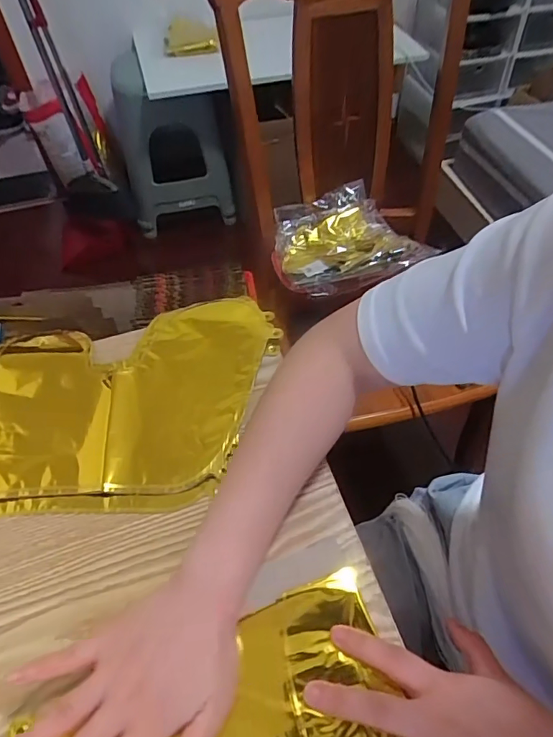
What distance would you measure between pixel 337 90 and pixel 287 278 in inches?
16.47

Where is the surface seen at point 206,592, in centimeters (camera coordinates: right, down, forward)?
(-4.5, 14.5, 31.5)

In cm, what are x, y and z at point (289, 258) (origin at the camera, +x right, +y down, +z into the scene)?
(2.6, -22.6, 100.2)

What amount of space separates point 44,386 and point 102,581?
19.8 cm

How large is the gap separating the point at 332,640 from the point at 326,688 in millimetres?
28

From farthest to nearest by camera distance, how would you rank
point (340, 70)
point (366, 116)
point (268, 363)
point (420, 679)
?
point (366, 116), point (340, 70), point (268, 363), point (420, 679)

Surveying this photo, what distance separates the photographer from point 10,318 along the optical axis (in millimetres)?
679

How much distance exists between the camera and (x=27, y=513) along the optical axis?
0.39 metres

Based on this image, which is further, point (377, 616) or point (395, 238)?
point (395, 238)

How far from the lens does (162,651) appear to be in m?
0.30

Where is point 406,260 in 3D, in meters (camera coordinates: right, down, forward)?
(0.249, -0.207, 0.932)

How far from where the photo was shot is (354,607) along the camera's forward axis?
34.2cm

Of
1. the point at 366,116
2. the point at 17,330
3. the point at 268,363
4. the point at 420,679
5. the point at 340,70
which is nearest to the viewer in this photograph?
the point at 420,679

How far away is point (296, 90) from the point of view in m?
1.03

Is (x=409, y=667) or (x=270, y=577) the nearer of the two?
(x=409, y=667)

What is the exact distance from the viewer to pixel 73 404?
0.45m

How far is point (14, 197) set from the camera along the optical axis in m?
2.17

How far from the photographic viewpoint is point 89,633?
0.34m

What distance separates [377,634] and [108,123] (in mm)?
2049

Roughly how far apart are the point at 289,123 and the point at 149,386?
1.74 m

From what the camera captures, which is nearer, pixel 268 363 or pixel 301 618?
pixel 301 618

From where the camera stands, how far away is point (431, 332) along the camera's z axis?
33.8 cm

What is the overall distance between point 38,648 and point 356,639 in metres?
0.22
